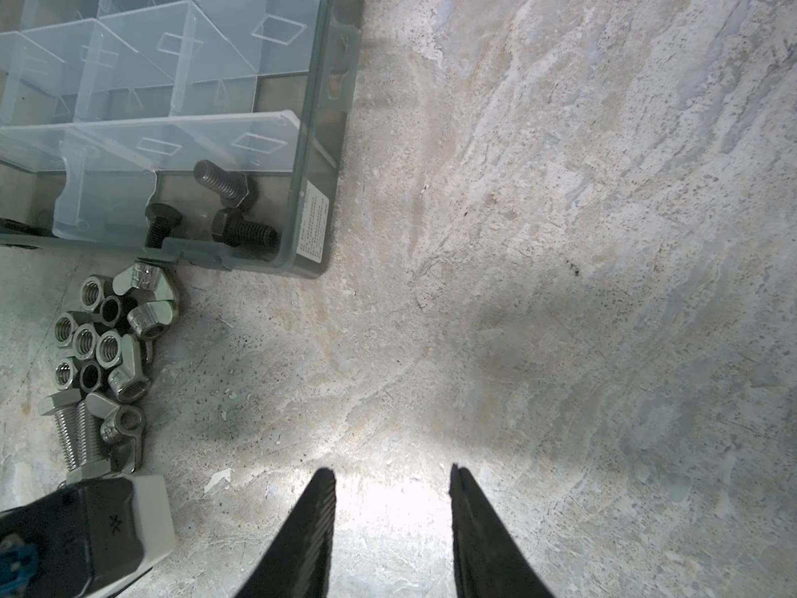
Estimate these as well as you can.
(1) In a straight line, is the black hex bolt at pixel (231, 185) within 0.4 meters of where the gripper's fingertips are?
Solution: yes
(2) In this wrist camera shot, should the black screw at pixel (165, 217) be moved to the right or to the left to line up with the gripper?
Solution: right
